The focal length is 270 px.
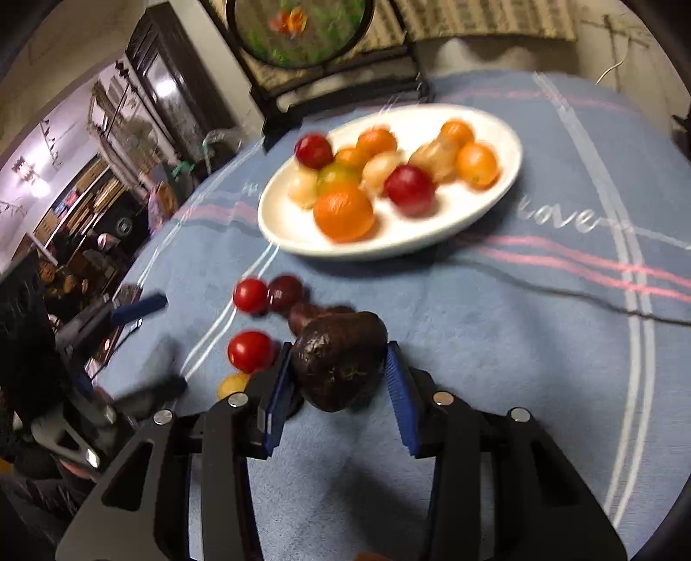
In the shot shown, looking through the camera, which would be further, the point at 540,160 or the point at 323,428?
the point at 540,160

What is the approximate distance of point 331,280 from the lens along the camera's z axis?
0.199 meters

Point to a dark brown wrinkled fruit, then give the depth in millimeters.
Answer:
(341,360), 102 millimeters

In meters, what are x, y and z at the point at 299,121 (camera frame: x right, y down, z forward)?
(-0.103, -0.385, 0.550)

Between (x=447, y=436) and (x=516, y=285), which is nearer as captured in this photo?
(x=447, y=436)

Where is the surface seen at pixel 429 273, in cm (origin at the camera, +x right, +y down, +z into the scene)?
(5.6, -0.6, 16.5)

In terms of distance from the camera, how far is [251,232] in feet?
0.953

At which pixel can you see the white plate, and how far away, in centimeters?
(488,199), 13.8 centimeters

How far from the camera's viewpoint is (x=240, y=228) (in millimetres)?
300

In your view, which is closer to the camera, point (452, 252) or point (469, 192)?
point (452, 252)

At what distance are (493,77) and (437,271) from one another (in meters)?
0.486

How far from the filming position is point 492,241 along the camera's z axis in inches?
6.20

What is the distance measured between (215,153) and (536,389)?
1791 mm

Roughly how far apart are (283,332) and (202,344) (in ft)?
0.288

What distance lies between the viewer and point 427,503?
0.085 m

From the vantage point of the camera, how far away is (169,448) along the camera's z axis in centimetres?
5.0

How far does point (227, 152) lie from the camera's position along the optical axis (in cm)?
132.7

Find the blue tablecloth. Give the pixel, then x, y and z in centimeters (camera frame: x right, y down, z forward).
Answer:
(518,345), at (9.1, 3.3, 11.2)

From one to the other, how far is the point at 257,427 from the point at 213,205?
1.417 feet

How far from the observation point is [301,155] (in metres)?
0.240
